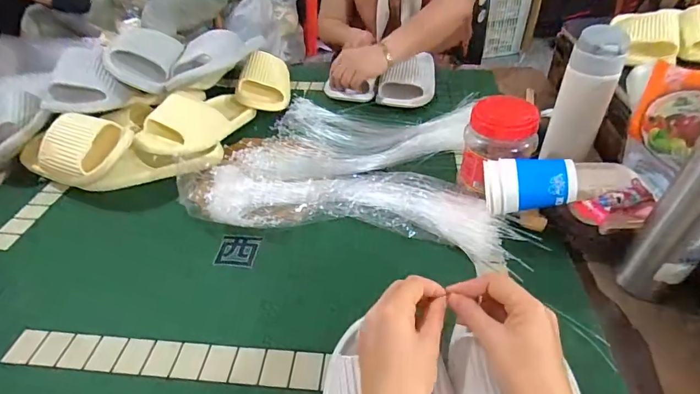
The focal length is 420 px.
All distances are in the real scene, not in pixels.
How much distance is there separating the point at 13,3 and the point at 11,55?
0.479 feet

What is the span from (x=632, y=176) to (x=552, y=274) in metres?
0.166

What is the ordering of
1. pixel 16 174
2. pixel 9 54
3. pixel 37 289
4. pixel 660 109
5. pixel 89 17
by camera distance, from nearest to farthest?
1. pixel 660 109
2. pixel 37 289
3. pixel 16 174
4. pixel 9 54
5. pixel 89 17

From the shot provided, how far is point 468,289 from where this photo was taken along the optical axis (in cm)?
37.4

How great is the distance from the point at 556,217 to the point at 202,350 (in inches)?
18.99

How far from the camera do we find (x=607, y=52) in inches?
19.79

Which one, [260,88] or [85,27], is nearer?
[260,88]

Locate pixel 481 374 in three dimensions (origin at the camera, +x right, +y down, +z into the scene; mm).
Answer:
(112, 151, 353)

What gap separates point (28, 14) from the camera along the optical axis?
1256 millimetres

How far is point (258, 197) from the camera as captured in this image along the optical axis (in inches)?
22.72

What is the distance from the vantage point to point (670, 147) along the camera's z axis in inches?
19.68

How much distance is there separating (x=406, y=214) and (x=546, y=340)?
0.268m

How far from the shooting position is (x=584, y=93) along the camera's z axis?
561 mm

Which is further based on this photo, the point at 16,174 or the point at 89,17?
the point at 89,17

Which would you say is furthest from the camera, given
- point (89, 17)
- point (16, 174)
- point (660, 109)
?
point (89, 17)

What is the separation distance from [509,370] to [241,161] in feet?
1.643

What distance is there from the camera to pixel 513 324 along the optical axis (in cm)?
33.7

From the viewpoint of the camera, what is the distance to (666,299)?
0.474 meters

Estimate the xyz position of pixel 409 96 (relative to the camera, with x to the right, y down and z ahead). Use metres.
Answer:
(0.122, -0.209, 0.858)

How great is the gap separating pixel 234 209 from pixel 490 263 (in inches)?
13.36

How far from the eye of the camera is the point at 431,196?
56.2 centimetres

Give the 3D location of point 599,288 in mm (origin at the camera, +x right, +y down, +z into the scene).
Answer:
(302, 110, 503)

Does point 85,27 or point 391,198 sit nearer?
point 391,198
